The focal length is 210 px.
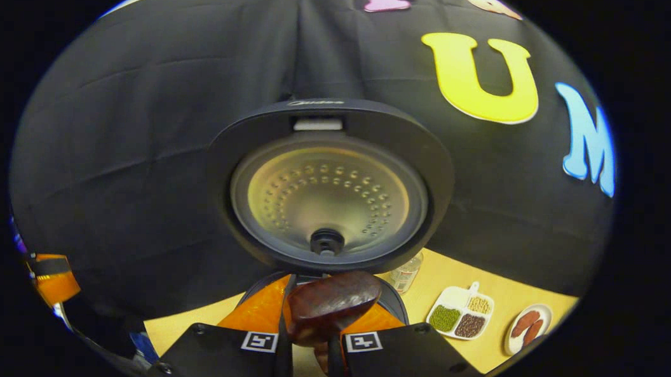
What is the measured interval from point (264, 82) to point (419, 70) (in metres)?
0.578

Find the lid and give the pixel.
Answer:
(328, 194)

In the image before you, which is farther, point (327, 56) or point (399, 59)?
point (327, 56)

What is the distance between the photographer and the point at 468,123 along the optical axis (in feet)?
1.572

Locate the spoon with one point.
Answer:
(334, 303)

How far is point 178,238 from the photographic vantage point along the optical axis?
577 mm

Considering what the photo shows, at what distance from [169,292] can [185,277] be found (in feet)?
0.462

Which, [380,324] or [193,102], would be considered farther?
[193,102]

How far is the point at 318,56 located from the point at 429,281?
0.977 m

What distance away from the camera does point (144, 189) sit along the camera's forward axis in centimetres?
46.3

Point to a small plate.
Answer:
(525, 325)

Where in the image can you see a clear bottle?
(407, 271)

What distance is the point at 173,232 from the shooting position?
0.561 m

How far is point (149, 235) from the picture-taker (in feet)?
1.608

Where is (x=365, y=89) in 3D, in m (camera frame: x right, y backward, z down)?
(0.118, -0.643, -0.395)

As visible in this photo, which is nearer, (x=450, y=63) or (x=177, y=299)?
(x=450, y=63)

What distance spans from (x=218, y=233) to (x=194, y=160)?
34.1 centimetres

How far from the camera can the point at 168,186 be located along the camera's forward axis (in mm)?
528

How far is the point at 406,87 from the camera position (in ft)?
1.846

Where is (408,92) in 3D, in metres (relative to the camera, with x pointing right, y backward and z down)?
(0.247, -0.565, -0.351)

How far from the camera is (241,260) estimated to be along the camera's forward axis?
78.2 cm
